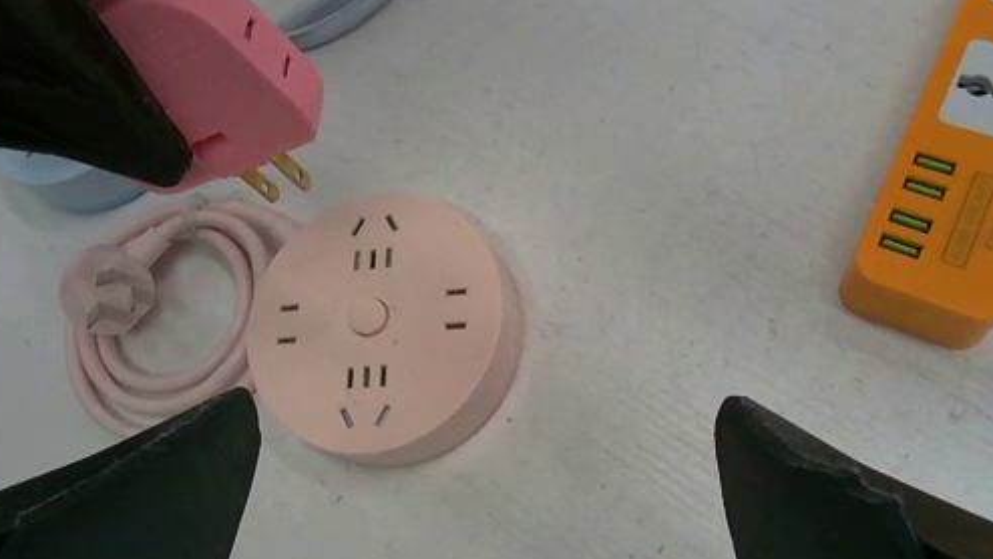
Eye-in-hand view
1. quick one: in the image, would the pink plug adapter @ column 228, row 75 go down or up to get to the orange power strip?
down
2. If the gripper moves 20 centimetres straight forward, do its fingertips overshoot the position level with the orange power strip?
yes
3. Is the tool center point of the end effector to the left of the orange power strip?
yes
